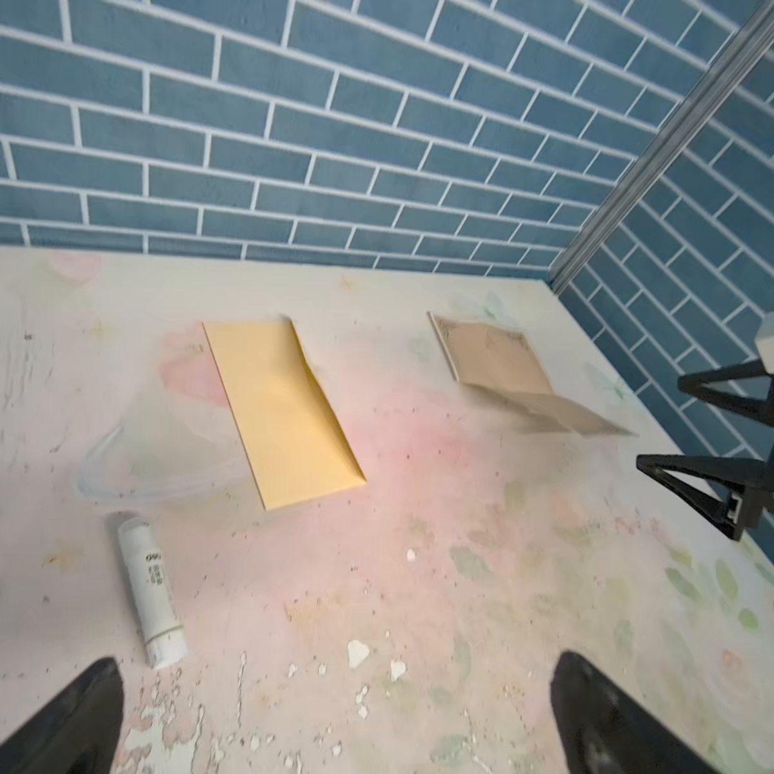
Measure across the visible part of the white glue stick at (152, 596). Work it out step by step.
True span ~ 10.1 cm
Edges: (131, 517), (171, 664)
Apparent span = sqrt((171 - 131)**2 + (664 - 517)**2) = 152 px
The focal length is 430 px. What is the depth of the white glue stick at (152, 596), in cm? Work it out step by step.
Distance = focal length * true span / apparent span = 430 * 10.1 / 152 = 28.6 cm
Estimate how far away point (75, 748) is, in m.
0.074
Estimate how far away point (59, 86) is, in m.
0.398
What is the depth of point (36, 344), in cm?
40.4
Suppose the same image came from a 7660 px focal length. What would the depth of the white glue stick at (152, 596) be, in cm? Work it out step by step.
Distance = focal length * true span / apparent span = 7660 * 10.1 / 152 = 509.0 cm
